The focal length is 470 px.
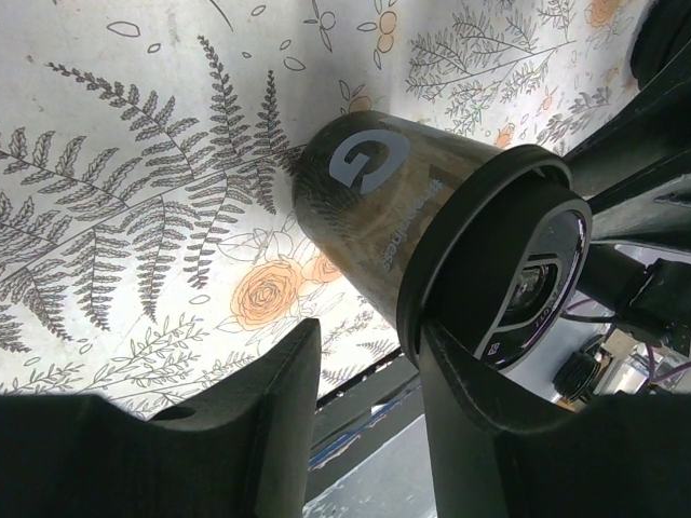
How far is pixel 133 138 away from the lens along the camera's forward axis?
15.6 cm

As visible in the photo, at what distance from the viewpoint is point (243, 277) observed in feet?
0.714

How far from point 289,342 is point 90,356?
11.1cm

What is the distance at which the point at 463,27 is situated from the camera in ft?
0.735

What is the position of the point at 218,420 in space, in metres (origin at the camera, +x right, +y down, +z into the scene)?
(-0.018, 0.023, 0.068)

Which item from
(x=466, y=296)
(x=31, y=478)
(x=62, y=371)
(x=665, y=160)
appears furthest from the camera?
(x=62, y=371)

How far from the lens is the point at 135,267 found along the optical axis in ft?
0.590

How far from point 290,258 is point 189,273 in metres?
0.051

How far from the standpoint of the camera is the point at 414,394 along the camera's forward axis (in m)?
0.416

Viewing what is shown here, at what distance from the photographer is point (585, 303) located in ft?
2.079

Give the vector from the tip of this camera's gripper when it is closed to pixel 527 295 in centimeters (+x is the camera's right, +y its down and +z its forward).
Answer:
(5.4, -0.8, 0.7)

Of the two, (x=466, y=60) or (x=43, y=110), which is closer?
(x=43, y=110)

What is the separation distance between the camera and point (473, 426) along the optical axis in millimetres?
66

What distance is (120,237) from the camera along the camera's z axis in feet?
0.560

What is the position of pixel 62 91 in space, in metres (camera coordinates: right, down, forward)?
(-0.080, -0.048, 0.137)

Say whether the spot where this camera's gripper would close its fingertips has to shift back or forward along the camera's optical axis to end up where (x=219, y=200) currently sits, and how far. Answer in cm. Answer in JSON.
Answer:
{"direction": "forward", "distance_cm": 4.0}

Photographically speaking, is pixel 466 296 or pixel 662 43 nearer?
pixel 466 296

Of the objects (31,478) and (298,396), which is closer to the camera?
(31,478)

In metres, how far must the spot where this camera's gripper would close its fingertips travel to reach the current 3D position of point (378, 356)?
0.202

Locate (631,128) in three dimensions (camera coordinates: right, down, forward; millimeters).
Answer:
(109, -50, 170)

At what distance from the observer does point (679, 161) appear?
0.154 m

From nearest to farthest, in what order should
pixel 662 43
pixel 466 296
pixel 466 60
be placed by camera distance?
pixel 466 296, pixel 466 60, pixel 662 43

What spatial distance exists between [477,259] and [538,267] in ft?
0.097

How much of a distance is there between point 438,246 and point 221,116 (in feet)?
0.308

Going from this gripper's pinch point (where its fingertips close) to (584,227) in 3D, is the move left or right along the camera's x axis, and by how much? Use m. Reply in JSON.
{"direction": "right", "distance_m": 0.072}

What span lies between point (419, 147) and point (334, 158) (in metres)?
0.038

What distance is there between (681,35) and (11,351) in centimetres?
44.7
